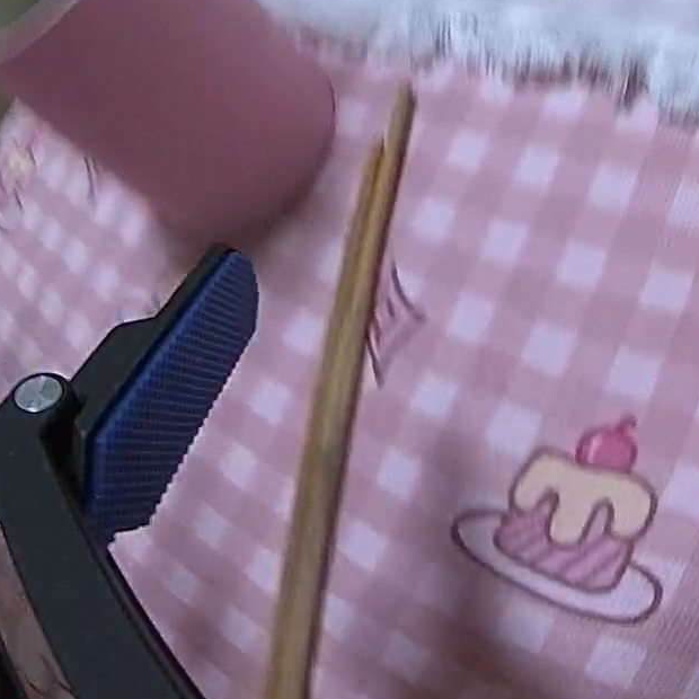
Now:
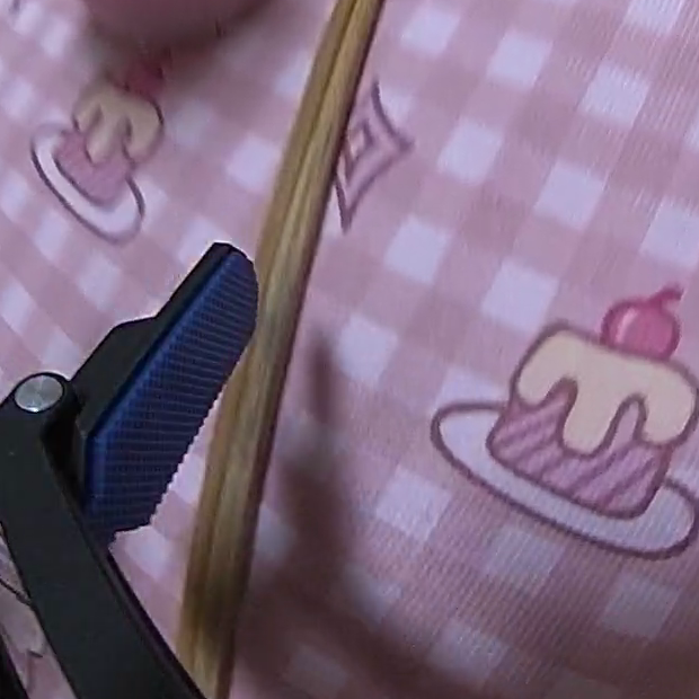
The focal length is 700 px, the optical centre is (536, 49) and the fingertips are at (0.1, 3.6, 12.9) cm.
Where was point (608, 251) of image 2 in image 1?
[579, 390]
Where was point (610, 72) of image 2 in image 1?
[577, 245]
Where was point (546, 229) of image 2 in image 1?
[531, 376]
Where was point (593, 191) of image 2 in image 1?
[567, 343]
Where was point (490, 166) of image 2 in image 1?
[487, 329]
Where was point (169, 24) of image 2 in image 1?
[225, 219]
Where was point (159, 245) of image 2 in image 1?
[235, 398]
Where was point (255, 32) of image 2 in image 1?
[296, 224]
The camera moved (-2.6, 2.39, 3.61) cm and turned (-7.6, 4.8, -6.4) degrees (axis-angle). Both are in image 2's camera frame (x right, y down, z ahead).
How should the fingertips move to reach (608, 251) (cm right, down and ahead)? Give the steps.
Same point in image 1: (579, 390)
Lens distortion: significant, but it mostly cancels in the depth
Corrected for the turn = (579, 390) rotated by (7.6, -4.8, 6.4) degrees = (488, 281)
Shift in x = 488 − 608 = -120 px
Pixels from centre = 488 − 536 = -48 px
Depth = (focal length × move right − pixels from centre × move ahead) ÷ shift = (700 × (-2.6) − (-48) × 3.61) ÷ (-120) = (-1820 − (-173.28)) ÷ (-120) = -1646.72 ÷ (-120) = 13.7 cm
Right of the camera = (x − centre x) × depth ÷ focal length = (608 − 536) × 13.7 ÷ 700 = 1.4 cm
Down from the camera = (y − centre y) × depth ÷ focal length = (251 − 49) × 13.7 ÷ 700 = 4.0 cm
Offset = (right, down, depth) − fingertips = (1.4, 4.0, 13.7) − (0.1, 3.6, 12.9) = (1.3, 0.4, 0.8) cm
Is that point where the fingertips would close? maybe
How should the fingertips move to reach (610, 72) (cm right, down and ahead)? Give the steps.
Same point in image 1: (577, 245)
Lens distortion: small
Corrected for the turn = (577, 245) rotated by (7.6, -4.8, 6.4) degrees = (502, 148)
Shift in x = 502 − 610 = -108 px
Pixels from centre = 502 − 536 = -34 px
Depth = (focal length × move right − pixels from centre × move ahead) ÷ shift = (700 × (-2.6) − (-34) × 3.61) ÷ (-108) = (-1820 − (-122.74)) ÷ (-108) = -1697.26 ÷ (-108) = 15.7 cm
Right of the camera = (x − centre x) × depth ÷ focal length = (610 − 536) × 15.7 ÷ 700 = 1.7 cm
Down from the camera = (y − centre y) × depth ÷ focal length = (72 − 49) × 15.7 ÷ 700 = 0.5 cm
Offset = (right, down, depth) − fingertips = (1.7, 0.5, 15.7) − (0.1, 3.6, 12.9) = (1.6, -3.1, 2.8) cm
Is that point where the fingertips would close? no
